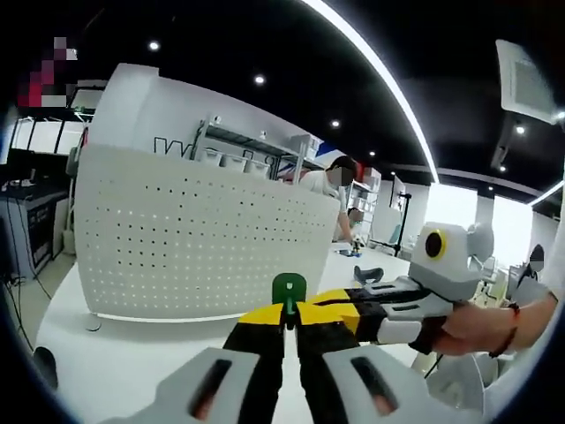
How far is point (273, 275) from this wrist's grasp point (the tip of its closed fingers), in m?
0.386

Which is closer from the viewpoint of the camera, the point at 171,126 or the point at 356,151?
the point at 171,126

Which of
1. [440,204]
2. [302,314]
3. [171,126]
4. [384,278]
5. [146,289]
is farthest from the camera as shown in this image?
[440,204]

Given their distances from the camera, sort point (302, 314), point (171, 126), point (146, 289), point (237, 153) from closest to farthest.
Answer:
point (302, 314) < point (146, 289) < point (171, 126) < point (237, 153)

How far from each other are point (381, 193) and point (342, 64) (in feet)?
13.892

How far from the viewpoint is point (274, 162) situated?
3219 mm

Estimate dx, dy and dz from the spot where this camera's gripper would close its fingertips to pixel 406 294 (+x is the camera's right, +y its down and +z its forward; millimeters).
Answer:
(112, 21, 10)

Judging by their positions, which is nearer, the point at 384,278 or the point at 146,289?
the point at 146,289

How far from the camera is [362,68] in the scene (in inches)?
68.66

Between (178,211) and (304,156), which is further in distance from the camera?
(304,156)

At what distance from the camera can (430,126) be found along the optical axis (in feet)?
7.932

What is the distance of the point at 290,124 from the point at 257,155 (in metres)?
0.948

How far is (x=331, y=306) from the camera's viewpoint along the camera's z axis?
0.124m

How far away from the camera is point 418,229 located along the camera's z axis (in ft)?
14.940

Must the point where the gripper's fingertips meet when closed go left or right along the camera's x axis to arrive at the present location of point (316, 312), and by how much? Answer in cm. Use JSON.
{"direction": "right", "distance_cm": 1.8}

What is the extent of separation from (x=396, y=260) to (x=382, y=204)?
3948 millimetres

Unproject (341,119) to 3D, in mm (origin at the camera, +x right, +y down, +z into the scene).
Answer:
(1126, -1984, 3369)

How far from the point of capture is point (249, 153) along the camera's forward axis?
9.555ft

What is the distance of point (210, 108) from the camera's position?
2340 millimetres

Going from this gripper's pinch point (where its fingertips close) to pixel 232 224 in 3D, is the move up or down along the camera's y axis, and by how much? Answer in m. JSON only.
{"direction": "up", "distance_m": 0.031}

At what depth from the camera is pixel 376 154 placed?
15.503 feet

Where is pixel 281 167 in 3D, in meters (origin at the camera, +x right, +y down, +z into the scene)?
(-0.097, -0.882, 3.313)

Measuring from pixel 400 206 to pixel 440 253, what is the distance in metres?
2.338

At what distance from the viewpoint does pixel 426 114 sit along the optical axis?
2.133m

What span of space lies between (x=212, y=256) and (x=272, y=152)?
2829 mm

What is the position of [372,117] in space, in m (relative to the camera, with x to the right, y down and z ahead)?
(1.635, -1.891, 2.938)

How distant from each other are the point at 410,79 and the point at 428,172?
12.068ft
